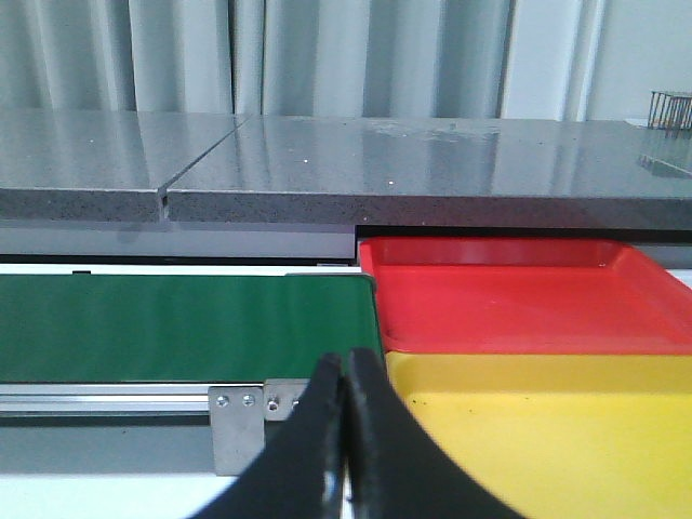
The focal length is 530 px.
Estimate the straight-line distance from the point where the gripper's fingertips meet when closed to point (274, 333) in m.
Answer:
0.267

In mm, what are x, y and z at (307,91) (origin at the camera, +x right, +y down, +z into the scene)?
(-81, -359, 1234)

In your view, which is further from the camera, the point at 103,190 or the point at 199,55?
the point at 199,55

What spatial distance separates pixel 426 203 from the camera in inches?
24.00

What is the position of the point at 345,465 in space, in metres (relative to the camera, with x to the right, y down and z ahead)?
(0.000, 0.038, 0.092)

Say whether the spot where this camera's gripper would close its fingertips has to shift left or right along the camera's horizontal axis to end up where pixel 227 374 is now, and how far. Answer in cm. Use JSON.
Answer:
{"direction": "left", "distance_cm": 7.4}

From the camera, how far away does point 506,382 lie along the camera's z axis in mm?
421

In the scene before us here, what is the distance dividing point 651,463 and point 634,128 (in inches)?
36.08

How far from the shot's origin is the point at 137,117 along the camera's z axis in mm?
1111

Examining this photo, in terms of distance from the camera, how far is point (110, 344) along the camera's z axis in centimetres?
36.0

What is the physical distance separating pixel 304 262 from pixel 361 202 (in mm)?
111

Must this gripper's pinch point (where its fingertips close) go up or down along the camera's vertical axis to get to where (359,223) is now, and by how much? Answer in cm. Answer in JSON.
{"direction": "up", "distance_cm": 5.9}

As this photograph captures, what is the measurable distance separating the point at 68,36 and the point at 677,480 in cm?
131.1

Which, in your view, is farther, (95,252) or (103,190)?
(95,252)

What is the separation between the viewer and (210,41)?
3.764 ft

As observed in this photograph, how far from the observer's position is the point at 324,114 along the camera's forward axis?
4.086 feet

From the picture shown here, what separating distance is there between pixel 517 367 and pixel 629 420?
8.5cm

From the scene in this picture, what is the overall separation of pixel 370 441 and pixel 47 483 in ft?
1.125

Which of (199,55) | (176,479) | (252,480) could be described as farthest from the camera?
(199,55)

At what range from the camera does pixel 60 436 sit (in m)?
0.376

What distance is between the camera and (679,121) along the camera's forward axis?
3.526 ft

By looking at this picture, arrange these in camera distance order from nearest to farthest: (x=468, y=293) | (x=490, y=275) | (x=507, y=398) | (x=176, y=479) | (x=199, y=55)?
(x=176, y=479)
(x=507, y=398)
(x=468, y=293)
(x=490, y=275)
(x=199, y=55)

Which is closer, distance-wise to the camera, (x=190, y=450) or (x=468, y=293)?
(x=190, y=450)

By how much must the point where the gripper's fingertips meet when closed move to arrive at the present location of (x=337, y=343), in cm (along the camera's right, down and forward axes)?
(-0.6, 3.4, 25.0)

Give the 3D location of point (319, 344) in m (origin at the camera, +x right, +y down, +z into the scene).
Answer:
(-0.016, 0.067, 0.364)

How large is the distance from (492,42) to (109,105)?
0.861 m

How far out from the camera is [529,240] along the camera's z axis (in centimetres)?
63.5
